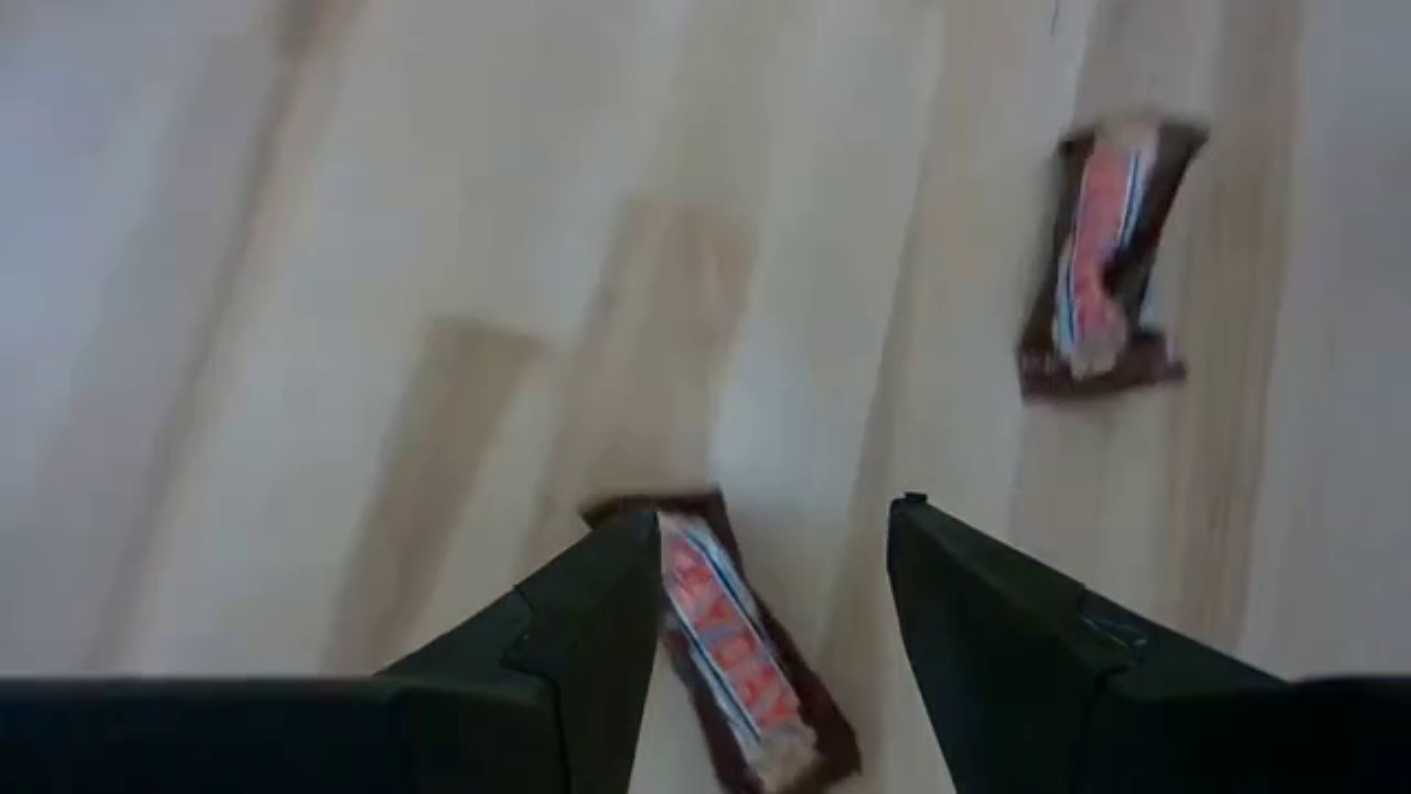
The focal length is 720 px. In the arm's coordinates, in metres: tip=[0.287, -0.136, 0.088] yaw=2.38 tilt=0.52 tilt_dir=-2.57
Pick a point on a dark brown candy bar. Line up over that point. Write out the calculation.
Dark brown candy bar: pixel (1094, 353)
Where the gripper would land: (708, 522)
Offset right in the picture ≈ 0.110 m
Offset up in the picture ≈ 0.047 m
Picture right, in the arm's axes = (cos(yaw), sin(yaw)) = (cos(2.38), sin(2.38)) = (-0.724, 0.690)
Picture up, in the arm's axes = (-sin(yaw), cos(yaw)) = (-0.690, -0.724)
Move = offset right × picture right + offset up × picture up = 0.110 × (-0.724, 0.690) + 0.047 × (-0.690, -0.724) = (-0.112, 0.042) m
Goal = tip + move = (0.287, -0.136) + (-0.112, 0.042) = (0.175, -0.094) m
Length of the move = √((-0.112)² + 0.042²) = 0.120 m
Already lined up (within 0.02 m)? 0.120 ≥ 0.02, so no
